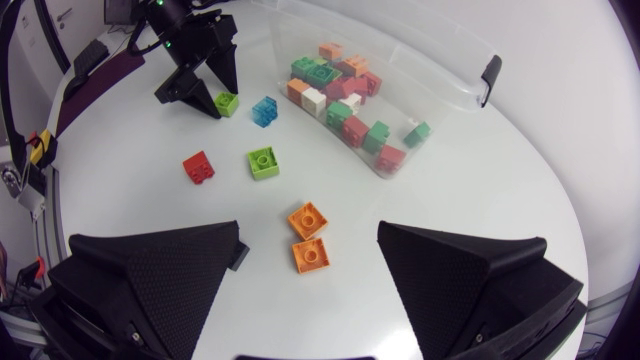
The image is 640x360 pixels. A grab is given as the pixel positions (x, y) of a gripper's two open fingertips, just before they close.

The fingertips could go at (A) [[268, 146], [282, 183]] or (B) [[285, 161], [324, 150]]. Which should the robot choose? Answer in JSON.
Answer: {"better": "A", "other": "misses"}

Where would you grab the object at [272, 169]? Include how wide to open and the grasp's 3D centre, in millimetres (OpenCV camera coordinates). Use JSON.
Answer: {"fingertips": [[244, 173], [284, 161]], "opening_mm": 54, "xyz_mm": [-58, -2, 283]}

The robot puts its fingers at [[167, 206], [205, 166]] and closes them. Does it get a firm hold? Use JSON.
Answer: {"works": false, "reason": "finger_hits_object"}

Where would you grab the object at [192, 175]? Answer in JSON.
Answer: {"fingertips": [[199, 195], [206, 151]]}

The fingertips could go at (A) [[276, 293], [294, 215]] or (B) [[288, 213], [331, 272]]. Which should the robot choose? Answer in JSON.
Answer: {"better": "B", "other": "finger_hits_object"}

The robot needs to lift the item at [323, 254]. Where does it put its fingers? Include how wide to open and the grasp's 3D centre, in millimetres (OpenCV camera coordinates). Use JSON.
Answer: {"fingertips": [[281, 243], [337, 234]], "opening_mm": 62, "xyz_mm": [-2, 77, 239]}

